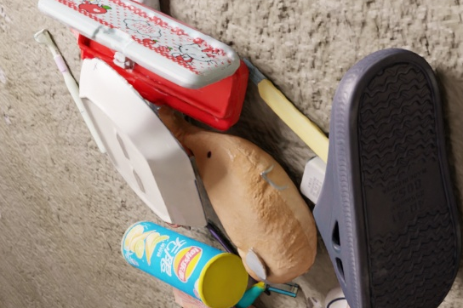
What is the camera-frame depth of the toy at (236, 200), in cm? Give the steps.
Edges: (169, 107), (269, 282)
Physical span parallel to the image plane ≈ 20.9 cm
Span in pixels = √((269 − 169)² + (282 − 107)²) = 202 px
Focal length ≈ 780 px
Distance = focal length × physical span / span in pixels = 780 × 20.9 / 202 = 80.7 cm
